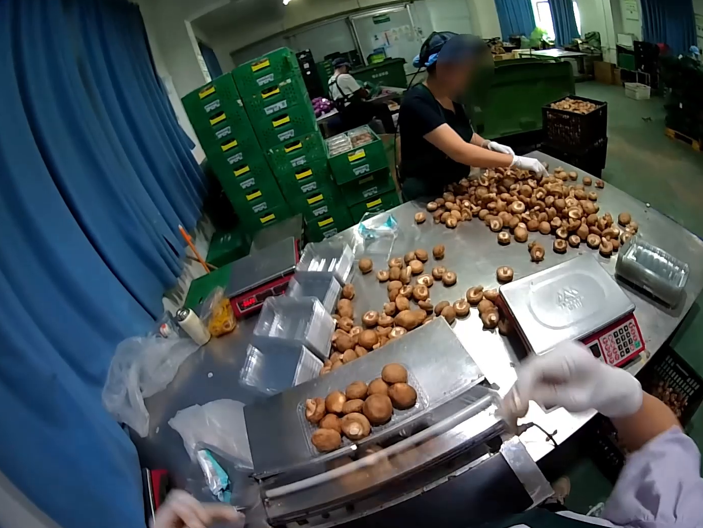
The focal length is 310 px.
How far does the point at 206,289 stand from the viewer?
171.6cm

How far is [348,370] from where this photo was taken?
610 millimetres

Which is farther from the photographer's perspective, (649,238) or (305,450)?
(649,238)

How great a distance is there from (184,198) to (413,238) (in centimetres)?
192.4

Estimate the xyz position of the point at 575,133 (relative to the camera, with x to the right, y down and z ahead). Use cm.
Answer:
(141.6, -85.6, 148.9)

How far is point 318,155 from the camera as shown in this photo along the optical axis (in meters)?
1.965

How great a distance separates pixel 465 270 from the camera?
920 millimetres

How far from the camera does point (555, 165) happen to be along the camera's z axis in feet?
3.942

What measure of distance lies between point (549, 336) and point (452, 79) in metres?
1.058

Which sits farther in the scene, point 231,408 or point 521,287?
point 231,408

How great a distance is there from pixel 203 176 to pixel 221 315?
213.5 cm

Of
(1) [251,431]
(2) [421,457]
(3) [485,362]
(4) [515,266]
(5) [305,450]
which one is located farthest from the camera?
(4) [515,266]

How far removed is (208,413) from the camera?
732mm

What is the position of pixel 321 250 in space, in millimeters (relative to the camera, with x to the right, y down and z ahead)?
(-107, -47, 1094)

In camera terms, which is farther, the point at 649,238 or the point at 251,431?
the point at 649,238

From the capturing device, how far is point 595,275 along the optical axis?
0.592 meters

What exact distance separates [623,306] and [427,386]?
50.4 centimetres

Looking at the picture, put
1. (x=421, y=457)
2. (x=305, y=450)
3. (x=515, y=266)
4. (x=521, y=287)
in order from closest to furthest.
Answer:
1. (x=421, y=457)
2. (x=305, y=450)
3. (x=521, y=287)
4. (x=515, y=266)

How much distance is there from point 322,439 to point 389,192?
1.902m

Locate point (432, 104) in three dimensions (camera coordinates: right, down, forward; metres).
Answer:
(0.299, -0.620, 1.063)

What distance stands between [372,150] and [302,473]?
1.885 meters

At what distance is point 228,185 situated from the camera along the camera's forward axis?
2039 millimetres

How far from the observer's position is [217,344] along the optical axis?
1.033 metres
